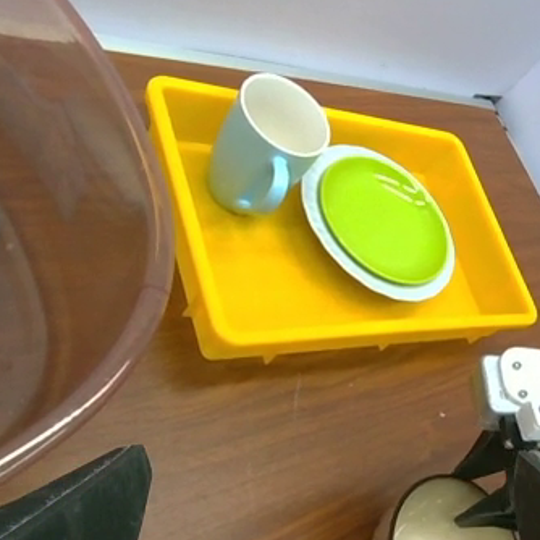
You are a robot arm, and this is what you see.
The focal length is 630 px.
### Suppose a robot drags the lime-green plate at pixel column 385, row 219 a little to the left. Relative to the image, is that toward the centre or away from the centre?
toward the centre

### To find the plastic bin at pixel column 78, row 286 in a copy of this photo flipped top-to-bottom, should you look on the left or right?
left

